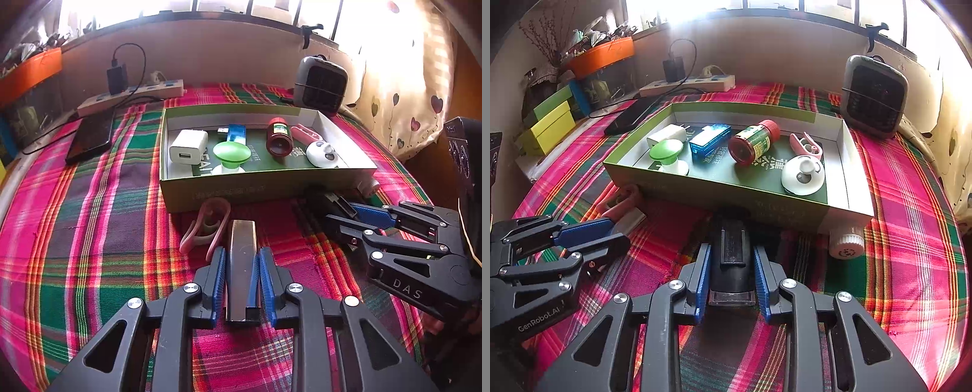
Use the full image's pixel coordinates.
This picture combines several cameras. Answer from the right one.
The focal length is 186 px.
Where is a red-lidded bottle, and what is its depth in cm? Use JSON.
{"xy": [754, 143], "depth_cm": 16.5}
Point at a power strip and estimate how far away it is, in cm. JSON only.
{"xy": [689, 84], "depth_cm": 36.5}
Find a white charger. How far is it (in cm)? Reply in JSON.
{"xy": [666, 134], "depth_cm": 19.9}
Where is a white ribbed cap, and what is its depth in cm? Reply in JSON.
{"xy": [847, 246], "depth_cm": 10.4}
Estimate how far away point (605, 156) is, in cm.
23.3
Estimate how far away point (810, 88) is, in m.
0.38
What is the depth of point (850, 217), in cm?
10.7
